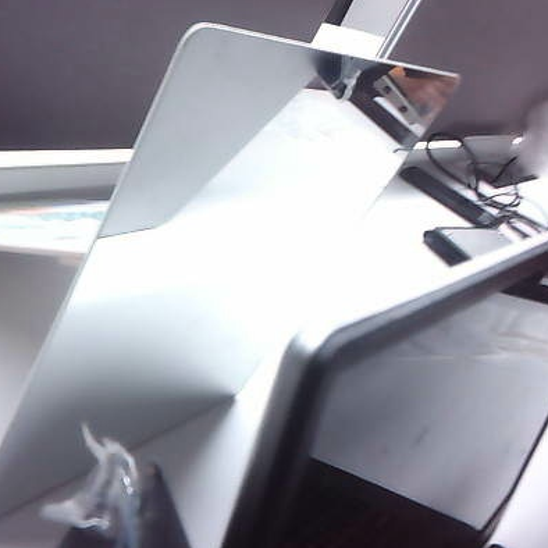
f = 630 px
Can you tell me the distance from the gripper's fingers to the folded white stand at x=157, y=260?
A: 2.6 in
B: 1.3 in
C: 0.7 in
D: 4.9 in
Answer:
D: 4.9 in
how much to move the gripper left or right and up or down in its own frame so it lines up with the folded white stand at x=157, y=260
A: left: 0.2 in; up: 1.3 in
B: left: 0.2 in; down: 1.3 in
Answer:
B: left: 0.2 in; down: 1.3 in
